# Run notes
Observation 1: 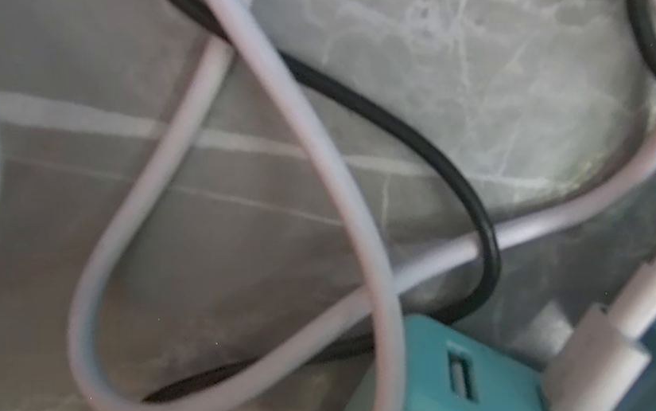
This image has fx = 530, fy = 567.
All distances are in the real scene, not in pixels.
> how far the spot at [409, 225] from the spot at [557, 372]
3.4 cm
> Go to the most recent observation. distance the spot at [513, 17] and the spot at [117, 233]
7.4 cm
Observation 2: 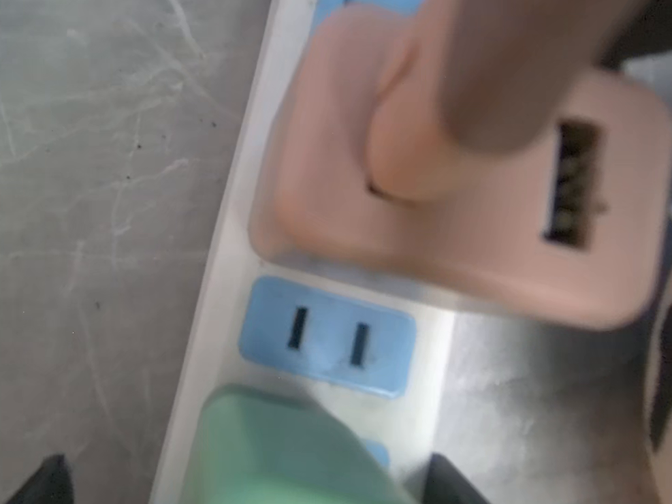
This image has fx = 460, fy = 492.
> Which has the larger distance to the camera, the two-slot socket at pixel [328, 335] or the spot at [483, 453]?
the spot at [483, 453]
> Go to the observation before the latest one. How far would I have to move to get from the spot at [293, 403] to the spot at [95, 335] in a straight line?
3.8 cm
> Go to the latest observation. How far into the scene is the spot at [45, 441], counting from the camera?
10.2 cm
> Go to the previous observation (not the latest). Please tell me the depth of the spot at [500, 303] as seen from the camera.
9.5 cm
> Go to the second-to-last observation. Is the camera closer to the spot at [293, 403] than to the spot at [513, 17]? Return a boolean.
false
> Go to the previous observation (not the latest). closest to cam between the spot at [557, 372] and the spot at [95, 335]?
the spot at [557, 372]
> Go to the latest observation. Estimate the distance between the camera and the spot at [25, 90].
10.3 cm
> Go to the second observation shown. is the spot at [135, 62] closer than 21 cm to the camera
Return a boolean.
true
